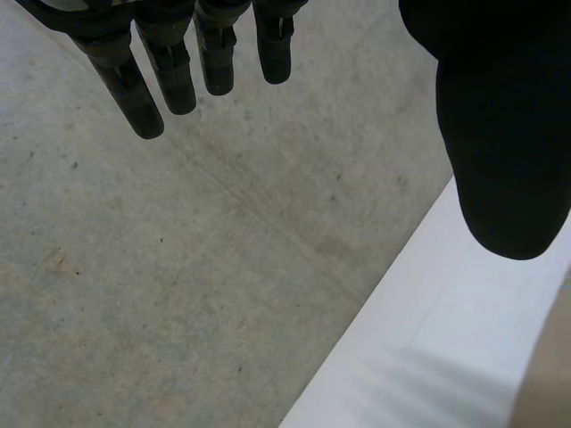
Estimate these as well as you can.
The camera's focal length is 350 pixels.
Less than 30 cm between the lens and point x=242, y=176? Return a boolean. -> False
Of point x=257, y=229 and point x=455, y=252, which lies nearer to the camera? Reply in plain English. -> Of the two, point x=257, y=229 and point x=455, y=252, the one nearest the camera is point x=455, y=252.
depth from camera for point x=108, y=227
No need to be exact. Reply in plain English. -> Point x=108, y=227 is at a depth of 52 cm.
